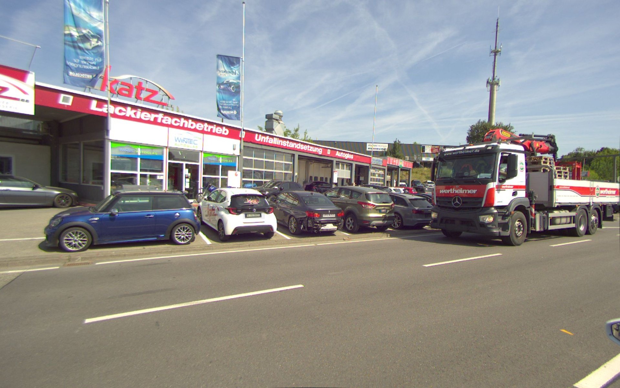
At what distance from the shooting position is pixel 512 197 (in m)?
10.1

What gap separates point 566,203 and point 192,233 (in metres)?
14.7

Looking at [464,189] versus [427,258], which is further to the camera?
[464,189]

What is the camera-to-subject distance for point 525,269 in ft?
21.5

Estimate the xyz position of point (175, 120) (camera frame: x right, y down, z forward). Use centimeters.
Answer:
(-712, -378, 1655)

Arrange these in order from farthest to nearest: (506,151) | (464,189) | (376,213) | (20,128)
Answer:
(20,128)
(376,213)
(464,189)
(506,151)

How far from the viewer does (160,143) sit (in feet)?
52.4

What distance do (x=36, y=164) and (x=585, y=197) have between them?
26.6m

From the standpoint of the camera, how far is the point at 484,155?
10683mm

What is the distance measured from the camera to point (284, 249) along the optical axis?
8587 millimetres

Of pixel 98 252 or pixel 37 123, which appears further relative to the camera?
pixel 37 123

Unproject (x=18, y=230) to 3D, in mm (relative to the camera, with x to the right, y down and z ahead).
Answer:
(-8772, 976, 9493)

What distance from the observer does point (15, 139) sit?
1771 centimetres

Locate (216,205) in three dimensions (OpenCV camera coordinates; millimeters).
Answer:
(-3039, 290, 10064)

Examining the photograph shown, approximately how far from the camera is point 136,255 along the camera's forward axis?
7.53 meters

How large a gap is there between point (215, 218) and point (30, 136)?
51.7ft

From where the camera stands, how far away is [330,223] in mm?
10919

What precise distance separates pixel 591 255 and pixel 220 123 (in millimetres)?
17404

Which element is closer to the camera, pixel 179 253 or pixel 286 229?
pixel 179 253

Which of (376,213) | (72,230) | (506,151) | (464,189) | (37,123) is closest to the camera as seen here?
(72,230)

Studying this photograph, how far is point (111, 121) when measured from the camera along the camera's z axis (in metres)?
14.1

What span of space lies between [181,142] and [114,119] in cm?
338

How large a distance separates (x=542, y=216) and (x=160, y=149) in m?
16.7
